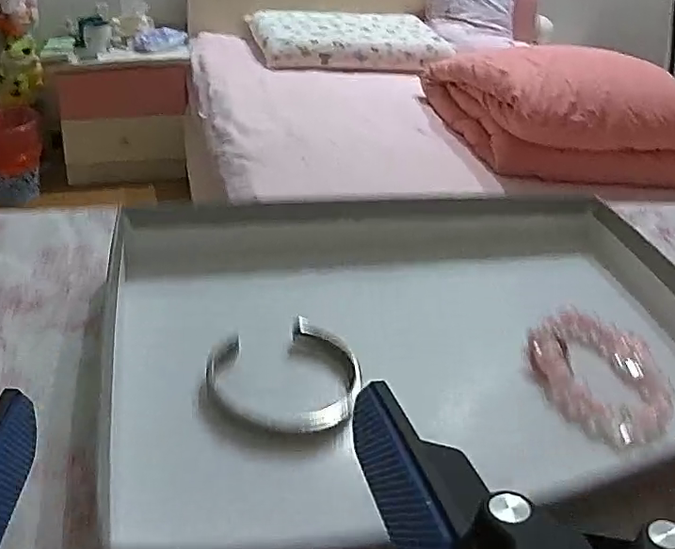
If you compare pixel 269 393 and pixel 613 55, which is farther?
pixel 613 55

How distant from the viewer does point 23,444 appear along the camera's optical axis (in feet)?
0.315

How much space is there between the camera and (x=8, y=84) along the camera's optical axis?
1709 millimetres

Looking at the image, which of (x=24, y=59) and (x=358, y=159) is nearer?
(x=358, y=159)

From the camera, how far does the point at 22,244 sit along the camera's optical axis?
317 millimetres

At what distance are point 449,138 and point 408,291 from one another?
116.4cm

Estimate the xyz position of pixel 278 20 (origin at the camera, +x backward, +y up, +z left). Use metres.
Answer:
(-1.861, 0.870, 0.174)

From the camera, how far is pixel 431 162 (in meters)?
1.276

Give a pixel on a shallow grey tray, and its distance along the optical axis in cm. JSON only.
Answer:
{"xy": [348, 215], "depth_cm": 34.1}

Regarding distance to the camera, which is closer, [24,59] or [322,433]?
[322,433]

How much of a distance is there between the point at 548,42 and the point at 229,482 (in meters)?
2.639

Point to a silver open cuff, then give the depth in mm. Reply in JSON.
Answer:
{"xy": [273, 424], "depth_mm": 226}

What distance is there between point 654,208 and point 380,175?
74.6cm

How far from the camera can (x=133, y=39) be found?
180.0cm

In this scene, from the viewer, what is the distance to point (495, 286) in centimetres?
34.2

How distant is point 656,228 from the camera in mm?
447

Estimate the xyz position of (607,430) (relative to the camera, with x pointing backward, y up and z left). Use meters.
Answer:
(-0.248, -0.073, -0.132)

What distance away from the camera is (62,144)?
5.884 feet

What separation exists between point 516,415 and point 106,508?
0.182 m

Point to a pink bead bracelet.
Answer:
[551,356]
